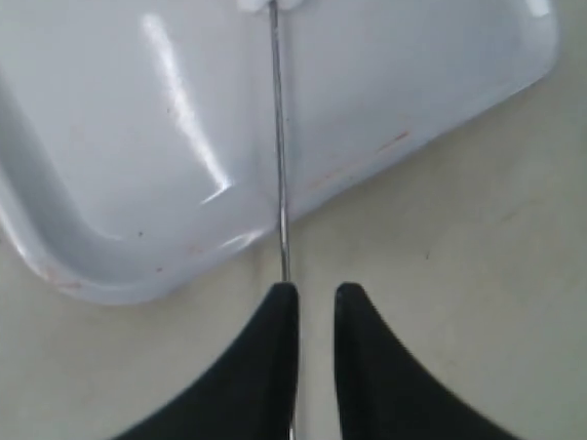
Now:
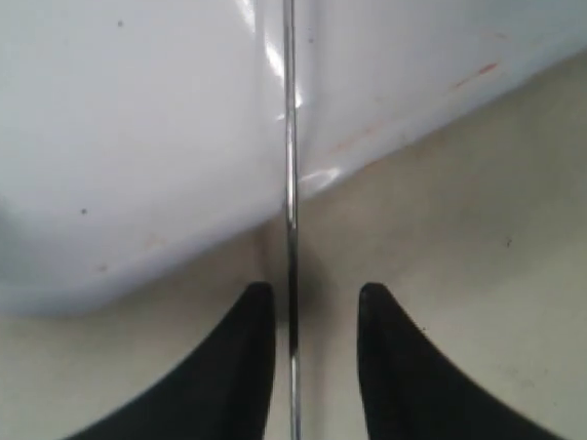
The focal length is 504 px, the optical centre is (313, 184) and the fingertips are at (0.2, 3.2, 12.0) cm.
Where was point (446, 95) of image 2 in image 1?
[378, 152]
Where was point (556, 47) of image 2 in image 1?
[445, 121]
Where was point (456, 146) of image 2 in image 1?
[388, 186]
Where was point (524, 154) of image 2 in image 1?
[434, 192]
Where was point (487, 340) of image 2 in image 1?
[418, 328]
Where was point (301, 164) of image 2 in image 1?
[288, 198]
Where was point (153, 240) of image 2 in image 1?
[192, 251]
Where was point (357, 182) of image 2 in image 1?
[324, 210]
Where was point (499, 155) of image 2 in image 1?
[417, 193]
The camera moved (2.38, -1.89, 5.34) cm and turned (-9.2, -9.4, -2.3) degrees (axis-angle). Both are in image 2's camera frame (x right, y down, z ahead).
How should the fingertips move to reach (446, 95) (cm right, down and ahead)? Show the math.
Match in image 1: (378, 152)
Lens distortion: small, but the parallax is too slight for a reliable depth
Depth by eye ≈ 14.0 cm
Right of the camera = (x − centre x) × depth ÷ focal length = (446 − 313) × 14.0 ÷ 504 = 3.7 cm
Down from the camera = (y − centre y) × depth ÷ focal length = (95 − 184) × 14.0 ÷ 504 = -2.5 cm
From the fingertips = (right, down, depth) − fingertips = (3.7, -2.5, 14.0) − (0.2, 3.2, 12.0) = (3.5, -5.7, 2.0) cm
Between the fingers? no
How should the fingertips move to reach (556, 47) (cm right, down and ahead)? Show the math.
Match in image 1: (445, 121)
Lens distortion: small, but the parallax is too slight for a reliable depth
Depth by eye ≈ 14.9 cm
Right of the camera = (x − centre x) × depth ÷ focal length = (556 − 313) × 14.9 ÷ 504 = 7.2 cm
Down from the camera = (y − centre y) × depth ÷ focal length = (47 − 184) × 14.9 ÷ 504 = -4.1 cm
From the fingertips = (right, down, depth) − fingertips = (7.2, -4.1, 14.9) − (0.2, 3.2, 12.0) = (7.0, -7.3, 2.9) cm
Between the fingers? no
